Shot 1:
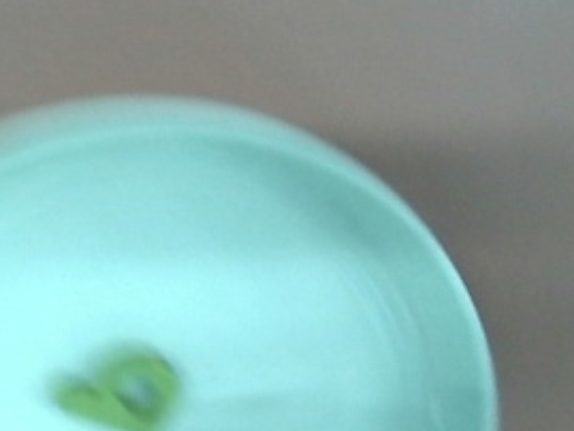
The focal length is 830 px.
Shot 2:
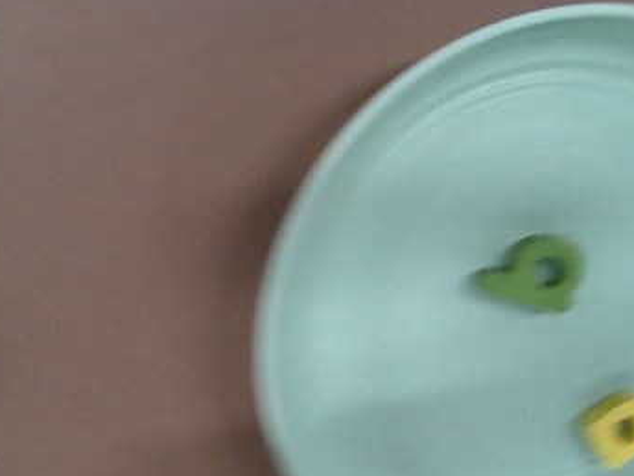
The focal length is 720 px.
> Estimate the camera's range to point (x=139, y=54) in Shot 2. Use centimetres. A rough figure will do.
22 centimetres.
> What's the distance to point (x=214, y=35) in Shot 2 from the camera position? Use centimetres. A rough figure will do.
22 centimetres.
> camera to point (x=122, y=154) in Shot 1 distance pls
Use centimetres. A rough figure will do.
20 centimetres.
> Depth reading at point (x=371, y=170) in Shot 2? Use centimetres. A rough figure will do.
22 centimetres.
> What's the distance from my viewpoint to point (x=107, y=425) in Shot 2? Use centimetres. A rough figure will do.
23 centimetres.
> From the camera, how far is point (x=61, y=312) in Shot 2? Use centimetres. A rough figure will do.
23 centimetres.
